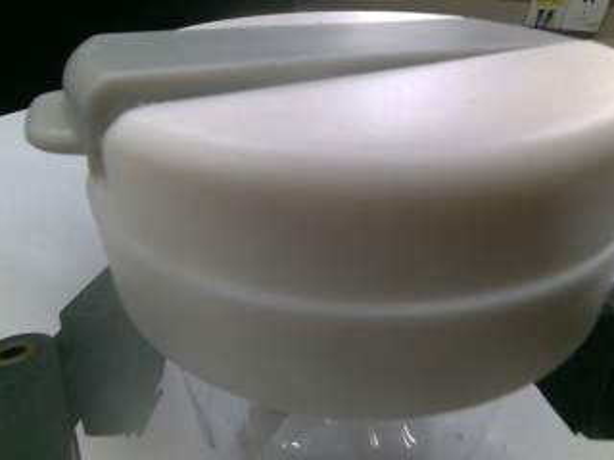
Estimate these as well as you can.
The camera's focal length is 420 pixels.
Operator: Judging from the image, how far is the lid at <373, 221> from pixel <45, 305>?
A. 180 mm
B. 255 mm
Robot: A
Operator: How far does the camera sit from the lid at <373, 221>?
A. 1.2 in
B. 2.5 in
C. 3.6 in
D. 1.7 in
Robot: D
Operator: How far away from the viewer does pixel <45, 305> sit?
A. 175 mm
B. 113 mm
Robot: A
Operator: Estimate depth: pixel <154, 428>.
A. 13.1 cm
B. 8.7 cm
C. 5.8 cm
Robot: A
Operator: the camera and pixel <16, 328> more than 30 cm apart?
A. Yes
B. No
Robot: B
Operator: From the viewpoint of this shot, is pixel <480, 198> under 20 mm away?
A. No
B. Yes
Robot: A
